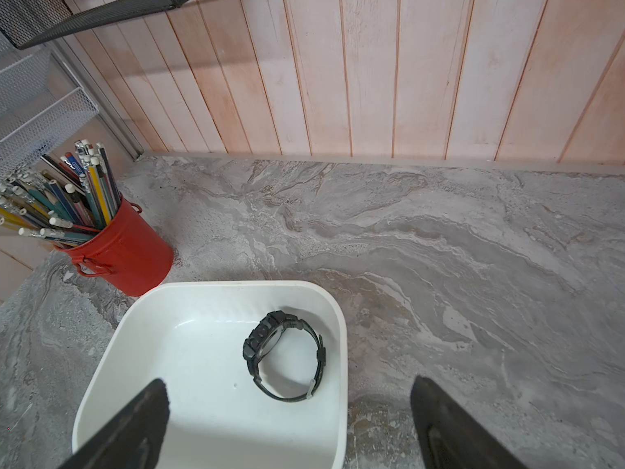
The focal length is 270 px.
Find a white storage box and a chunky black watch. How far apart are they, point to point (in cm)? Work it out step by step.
White storage box: pixel (242, 438), depth ≈ 26.4 cm
Chunky black watch: pixel (261, 341), depth ≈ 27.1 cm
Gap in the image plane ≈ 8.7 cm
Depth gap = 27.1 − 26.4 = 0.7 cm
Total distance = √(gap in the image plane² + depth gap²) = √(8.7² + 0.7²) = 8.7 cm
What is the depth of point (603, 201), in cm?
31.0
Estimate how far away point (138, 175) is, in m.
0.63
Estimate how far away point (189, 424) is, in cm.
28.5
